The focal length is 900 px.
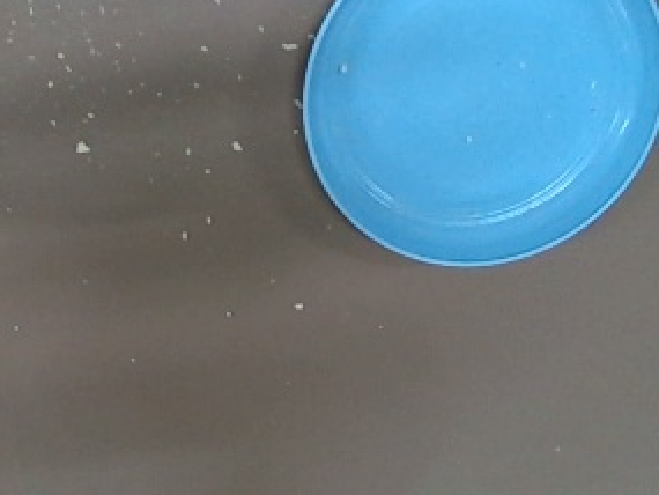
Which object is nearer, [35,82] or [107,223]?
[35,82]

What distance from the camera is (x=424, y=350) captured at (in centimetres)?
58.4

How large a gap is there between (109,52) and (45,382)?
21.8cm

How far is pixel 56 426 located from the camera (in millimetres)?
570

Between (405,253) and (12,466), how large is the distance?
0.294 metres

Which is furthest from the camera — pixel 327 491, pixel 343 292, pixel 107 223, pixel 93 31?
pixel 327 491

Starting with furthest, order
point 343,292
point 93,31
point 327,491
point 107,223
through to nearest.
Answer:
1. point 327,491
2. point 343,292
3. point 107,223
4. point 93,31

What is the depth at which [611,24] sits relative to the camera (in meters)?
0.507

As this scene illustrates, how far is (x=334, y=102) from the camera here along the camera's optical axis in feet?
1.649

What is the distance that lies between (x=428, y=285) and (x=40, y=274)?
0.237m

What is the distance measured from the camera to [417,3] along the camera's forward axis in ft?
1.612

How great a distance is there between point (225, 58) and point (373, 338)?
200 millimetres

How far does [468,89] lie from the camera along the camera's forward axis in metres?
0.516

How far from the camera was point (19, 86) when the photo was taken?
1.578 feet

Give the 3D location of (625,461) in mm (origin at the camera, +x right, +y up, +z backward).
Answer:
(193, -142, -639)

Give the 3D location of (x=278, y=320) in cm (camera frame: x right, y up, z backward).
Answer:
(-3.3, -4.5, -56.1)

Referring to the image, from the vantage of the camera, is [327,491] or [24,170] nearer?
[24,170]

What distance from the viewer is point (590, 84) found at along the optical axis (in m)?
0.523

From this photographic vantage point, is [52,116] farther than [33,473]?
No

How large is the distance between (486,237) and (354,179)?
87 millimetres

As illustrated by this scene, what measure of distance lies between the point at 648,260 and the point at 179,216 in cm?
28.7

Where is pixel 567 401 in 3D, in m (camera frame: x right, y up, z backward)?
(0.151, -0.099, -0.613)

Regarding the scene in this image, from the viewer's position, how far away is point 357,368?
1.911 ft
